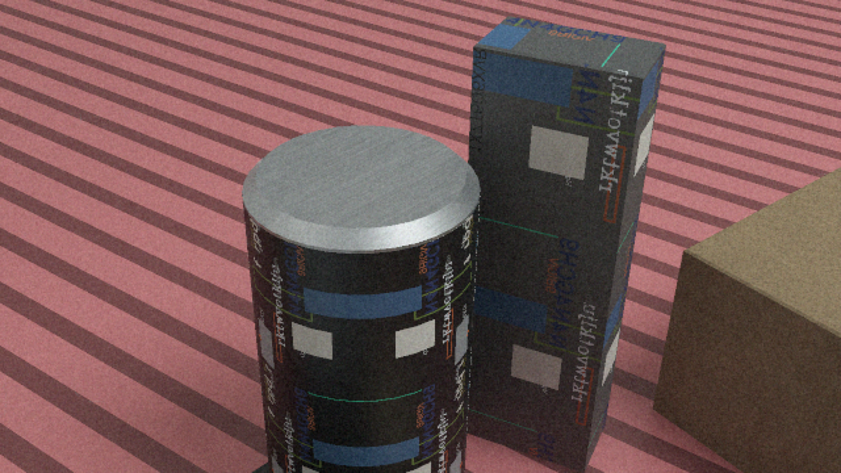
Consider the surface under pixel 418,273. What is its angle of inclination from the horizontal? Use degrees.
90
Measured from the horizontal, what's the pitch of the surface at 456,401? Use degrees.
90
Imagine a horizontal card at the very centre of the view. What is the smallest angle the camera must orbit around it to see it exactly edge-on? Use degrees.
33
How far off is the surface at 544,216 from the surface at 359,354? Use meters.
0.07
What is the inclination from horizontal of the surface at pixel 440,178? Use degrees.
0
